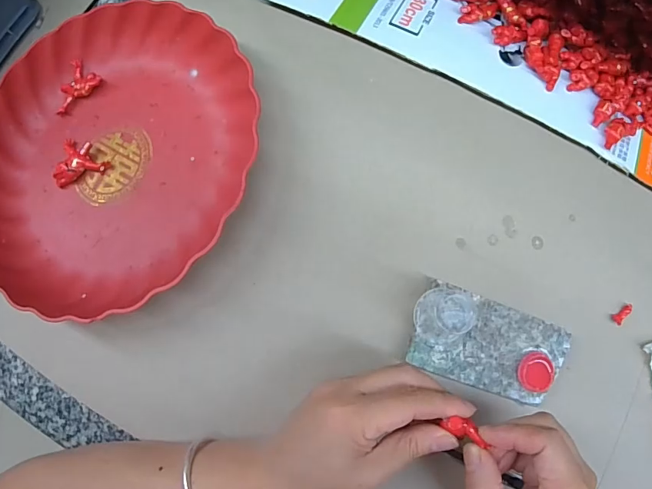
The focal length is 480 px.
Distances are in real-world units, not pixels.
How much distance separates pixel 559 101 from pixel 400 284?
214 mm

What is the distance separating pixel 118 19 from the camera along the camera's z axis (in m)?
0.344

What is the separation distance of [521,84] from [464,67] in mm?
52

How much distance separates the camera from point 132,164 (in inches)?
13.84

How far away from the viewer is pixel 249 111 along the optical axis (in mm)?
314

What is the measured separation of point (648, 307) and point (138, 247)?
42.1 cm

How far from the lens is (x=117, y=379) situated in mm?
320

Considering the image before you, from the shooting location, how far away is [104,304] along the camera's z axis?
31.5 centimetres

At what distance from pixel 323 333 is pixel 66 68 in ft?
1.048

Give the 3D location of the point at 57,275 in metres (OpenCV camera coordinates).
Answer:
(-0.211, 0.022, 0.327)

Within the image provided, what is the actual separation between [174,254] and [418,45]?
0.256 meters

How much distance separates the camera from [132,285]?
325 millimetres

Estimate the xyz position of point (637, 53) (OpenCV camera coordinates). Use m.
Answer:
(0.299, -0.194, 0.365)

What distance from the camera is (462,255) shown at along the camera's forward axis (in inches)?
13.48

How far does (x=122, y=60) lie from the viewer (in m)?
0.372

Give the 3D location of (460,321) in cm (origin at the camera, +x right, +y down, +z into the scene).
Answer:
(9.1, 5.3, 31.2)

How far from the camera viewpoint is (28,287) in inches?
12.44

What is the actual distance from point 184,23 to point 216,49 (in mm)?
40
